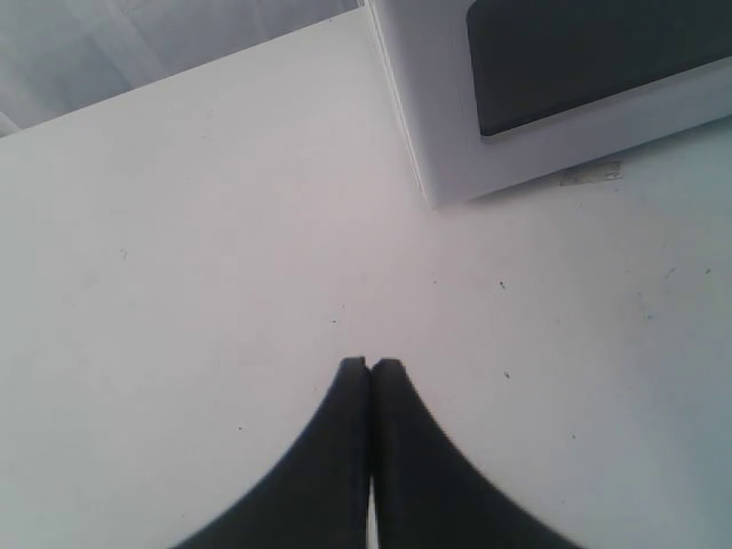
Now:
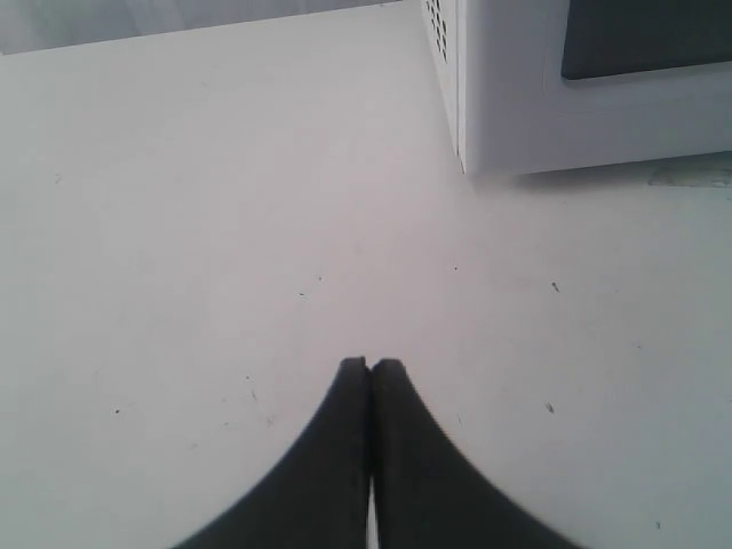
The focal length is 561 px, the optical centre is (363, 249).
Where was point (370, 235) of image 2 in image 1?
[370, 263]
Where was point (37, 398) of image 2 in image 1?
[185, 426]
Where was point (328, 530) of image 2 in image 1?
on the gripper
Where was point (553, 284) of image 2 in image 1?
[500, 283]
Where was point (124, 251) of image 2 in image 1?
[200, 307]
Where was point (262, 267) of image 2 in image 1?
[301, 303]
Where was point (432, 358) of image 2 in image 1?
[428, 353]
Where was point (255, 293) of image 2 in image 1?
[303, 325]
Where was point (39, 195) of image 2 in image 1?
[119, 269]
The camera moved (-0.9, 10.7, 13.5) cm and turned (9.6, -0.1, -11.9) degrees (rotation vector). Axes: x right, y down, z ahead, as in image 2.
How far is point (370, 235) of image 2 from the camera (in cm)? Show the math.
Same point in image 1: (370, 263)
Lens distortion: small
Corrected for the turn = (370, 263) rotated by (-9.6, 0.1, 11.9) degrees = (358, 359)
Parallax in y = 359 − 235 = 124 px
Pixels from centre = 359 − 249 = 110 px
Depth = (focal length × move down − pixels from centre × move ahead) ÷ parallax = (561 × 10.7 − 110 × 13.5) ÷ 124 = (6002.7 − 1485) ÷ 124 = 4517.7 ÷ 124 = 36.4 cm
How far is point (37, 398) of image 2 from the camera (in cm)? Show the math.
Same point in image 1: (185, 426)
Lens distortion: small
Corrected for the turn = (185, 426) rotated by (-9.6, 0.1, 11.9) degrees = (130, 491)
Parallax in x = 130 − 37 = 93 px
Pixels from centre = 130 − 363 = -233 px
Depth = (focal length × move right − pixels from centre × move ahead) ÷ parallax = (561 × (-0.9) − (-233) × 13.5) ÷ 93 = (-504.9 − (-3145.5)) ÷ 93 = 2640.6 ÷ 93 = 28.4 cm
